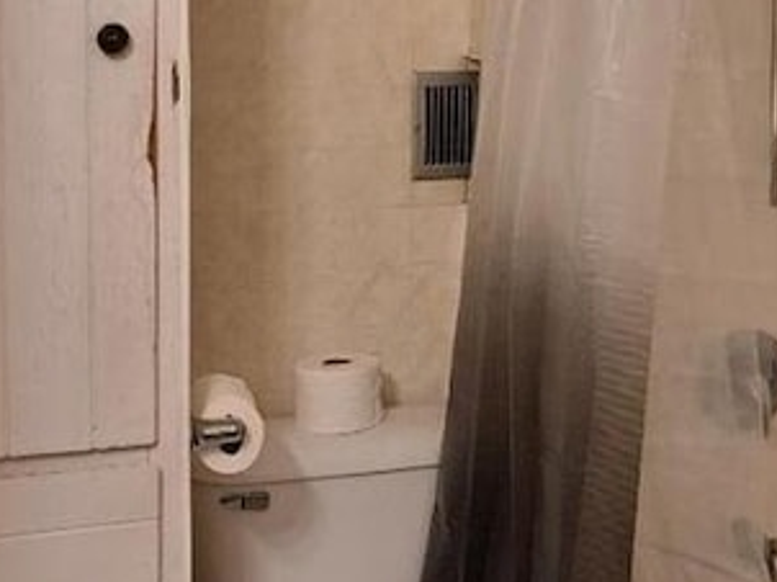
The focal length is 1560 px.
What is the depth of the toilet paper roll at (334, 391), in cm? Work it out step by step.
Opposite edges: (294, 396), (383, 396)
Actual span ≈ 12.9 cm
Apparent span = 383 − 294 = 89 px
Distance from the camera = focal length × actual span ÷ apparent span = 1560 × 12.9 ÷ 89 = 226.1 cm
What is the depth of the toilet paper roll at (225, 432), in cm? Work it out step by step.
Opposite edges: (227, 374), (227, 478)
Actual span ≈ 13.1 cm
Apparent span = 478 − 374 = 104 px
Distance from the camera = focal length × actual span ÷ apparent span = 1560 × 13.1 ÷ 104 = 196.5 cm
